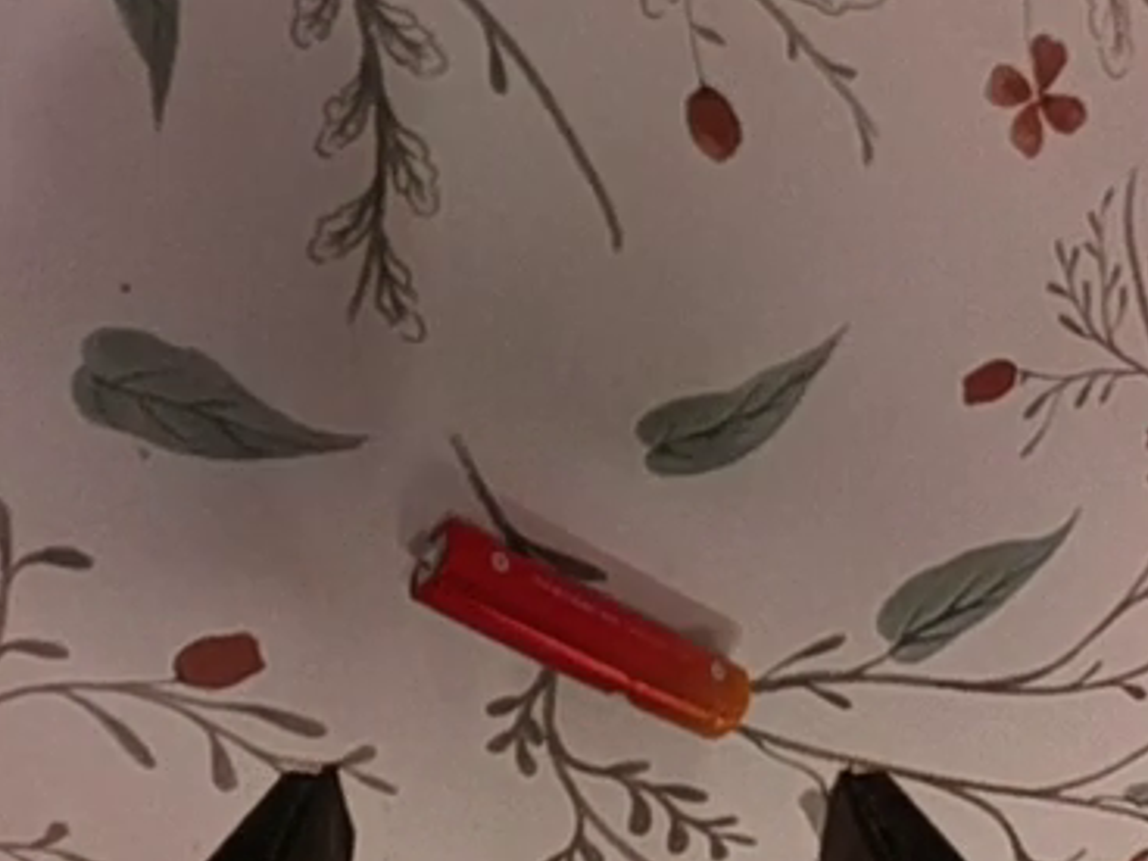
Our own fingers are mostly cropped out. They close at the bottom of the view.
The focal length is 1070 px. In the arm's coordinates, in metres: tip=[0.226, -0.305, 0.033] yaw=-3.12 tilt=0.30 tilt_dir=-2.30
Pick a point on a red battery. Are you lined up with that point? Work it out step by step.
Red battery: at (578, 628)
Spot straight below the gripper: (532, 660)
Error right in the image: about 0.004 m
Error up in the image: about 0.009 m
Image right, in the arm's axes = (cos(yaw), sin(yaw)) = (cos(-3.12), sin(-3.12)) = (-1.000, -0.022)
Image up, in the arm's axes = (-sin(yaw), cos(yaw)) = (0.022, -1.000)
Move = error right * image right + error up * image up = 0.004 * (-1.000, -0.022) + 0.009 * (0.022, -1.000) = (-0.004, -0.009) m
Goal = tip + move = (0.226, -0.305) + (-0.004, -0.009) = (0.222, -0.314) m
Length of the move = sqrt((-0.004)^2 + (-0.009)^2) = 0.010 m
Lined up (within 0.02 m)? 0.010 < 0.02, so yes
